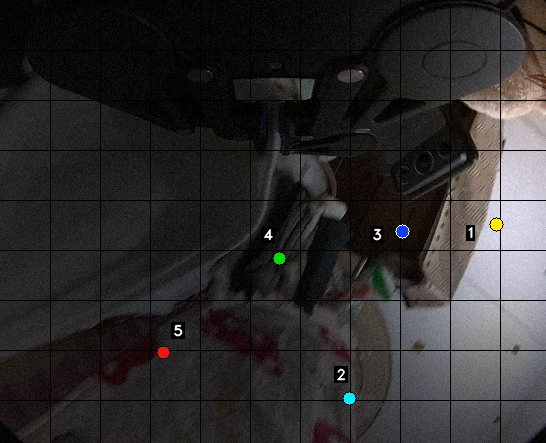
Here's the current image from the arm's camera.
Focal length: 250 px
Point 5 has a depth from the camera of 35.6cm.
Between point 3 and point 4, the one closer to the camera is point 4.
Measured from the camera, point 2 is 55.0cm away.
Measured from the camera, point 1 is 128.3cm away.
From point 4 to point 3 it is 59.3cm.
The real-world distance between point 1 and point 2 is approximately 156.3cm.
